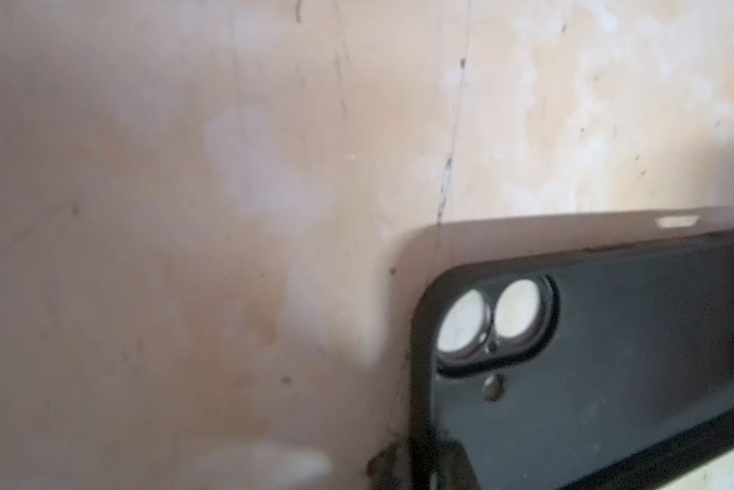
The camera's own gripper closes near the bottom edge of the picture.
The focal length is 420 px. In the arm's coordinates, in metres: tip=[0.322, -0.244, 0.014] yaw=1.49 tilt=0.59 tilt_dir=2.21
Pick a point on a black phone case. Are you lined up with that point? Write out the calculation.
Black phone case: pixel (638, 385)
Spot straight below the gripper: (418, 470)
Gap right in the image ≈ 0.076 m
Gap up in the image ≈ 0.004 m
Image right, in the arm's axes = (cos(yaw), sin(yaw)) = (cos(1.49), sin(1.49)) = (0.081, 0.997)
Image up, in the arm's axes = (-sin(yaw), cos(yaw)) = (-0.997, 0.081)
Move = gap right × image right + gap up × image up = 0.076 × (0.081, 0.997) + 0.004 × (-0.997, 0.081) = (0.002, 0.076) m
Target = tip + move = (0.322, -0.244) + (0.002, 0.076) = (0.324, -0.168) m
Distance to move = √(0.002² + 0.076²) = 0.076 m
Lined up (within 0.02 m)? 0.076 ≥ 0.02, so no
